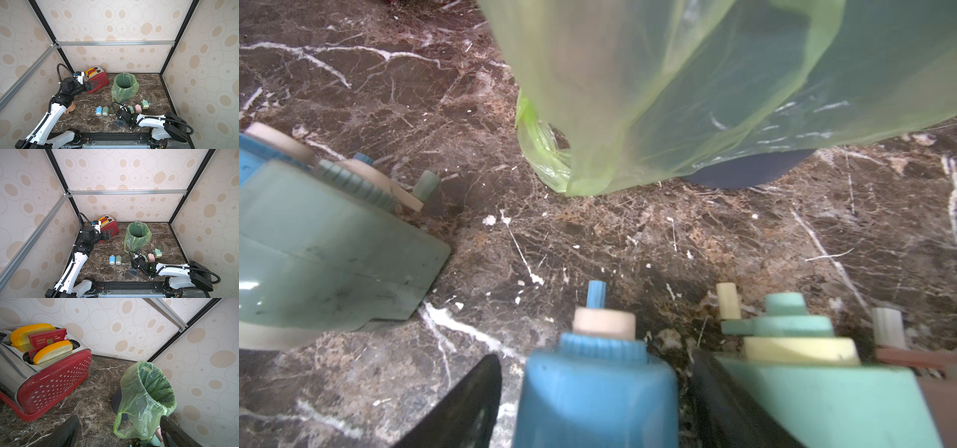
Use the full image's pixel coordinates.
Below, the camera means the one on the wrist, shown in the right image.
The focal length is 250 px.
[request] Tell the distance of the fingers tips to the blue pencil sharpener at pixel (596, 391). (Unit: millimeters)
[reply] approximately 25 mm
